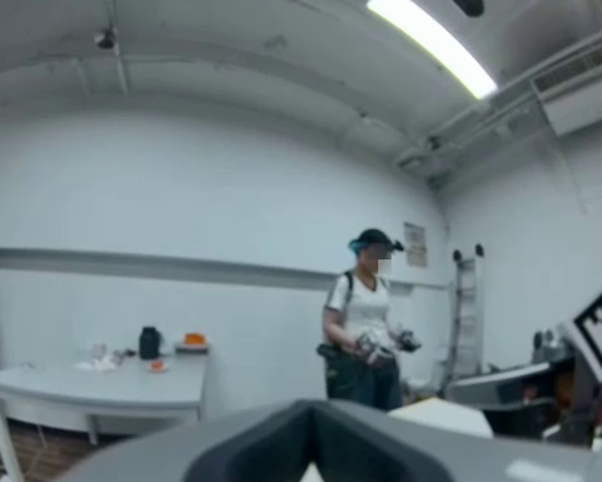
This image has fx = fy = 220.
The point at (295, 372) appears at a camera distance of 1.71 m.
The camera sees the point at (169, 359) at a depth of 1.22 m.
As for the point at (289, 82) and the point at (332, 313), the farther away is the point at (289, 82).
Checking the point at (233, 177) against the point at (396, 128), the one with less depth is the point at (233, 177).
In camera coordinates, the point at (289, 218) has a depth of 2.04 m.
